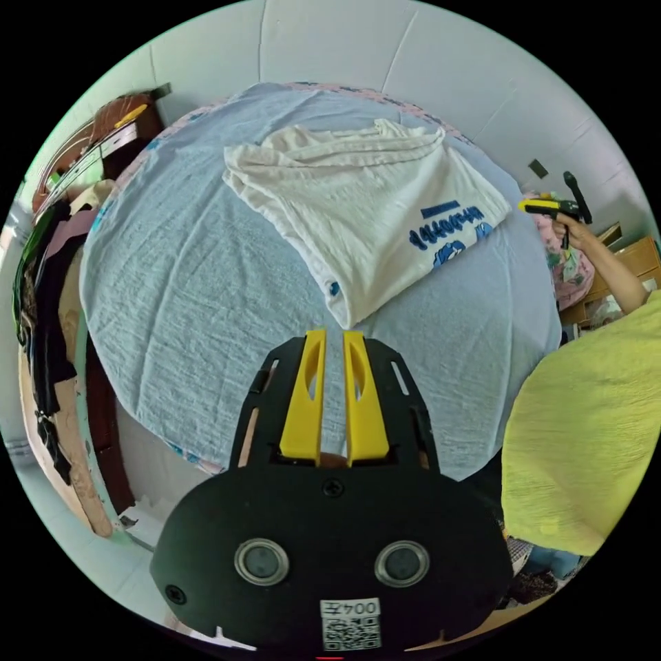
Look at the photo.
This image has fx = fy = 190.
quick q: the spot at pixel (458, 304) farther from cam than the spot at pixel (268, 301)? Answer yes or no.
Yes
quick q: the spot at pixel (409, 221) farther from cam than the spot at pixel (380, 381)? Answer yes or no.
Yes
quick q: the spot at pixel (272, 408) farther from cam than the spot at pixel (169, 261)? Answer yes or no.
No
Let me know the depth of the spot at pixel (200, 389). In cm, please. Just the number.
17.8
